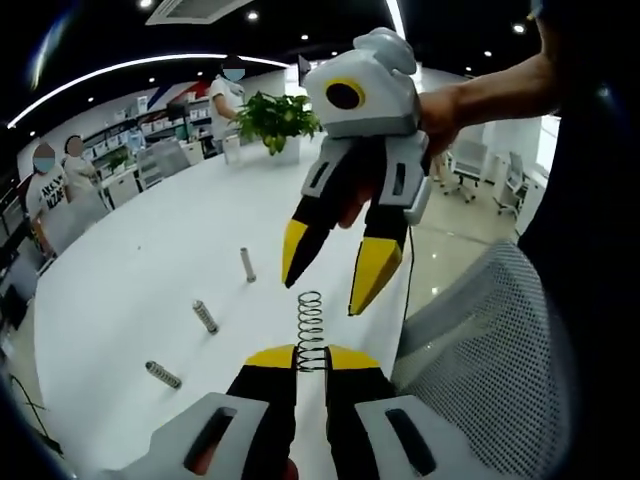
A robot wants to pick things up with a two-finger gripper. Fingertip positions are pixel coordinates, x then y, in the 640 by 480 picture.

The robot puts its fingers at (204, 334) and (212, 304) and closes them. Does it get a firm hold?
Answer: Yes

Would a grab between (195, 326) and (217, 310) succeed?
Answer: Yes

